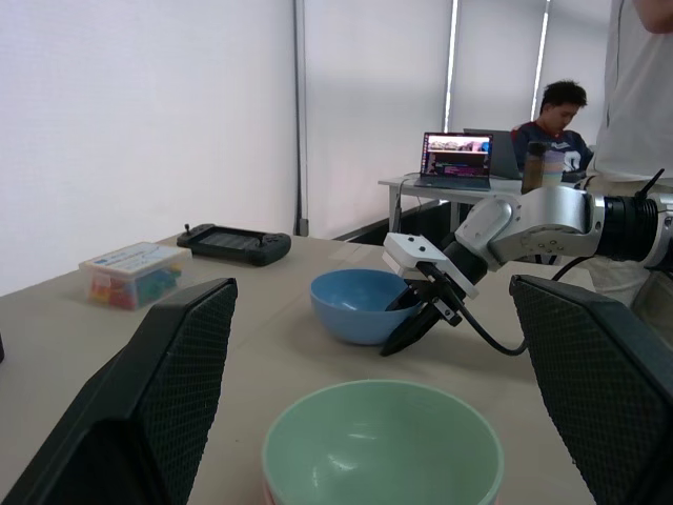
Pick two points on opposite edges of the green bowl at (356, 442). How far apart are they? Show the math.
Actual size ≈ 14.2 cm
Edge pixels: (265, 442), (498, 442)
Size in pixels = 498 − 265 = 233 px
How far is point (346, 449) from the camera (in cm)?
31.0
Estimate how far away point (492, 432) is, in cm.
25.5
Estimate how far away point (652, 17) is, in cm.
87.5
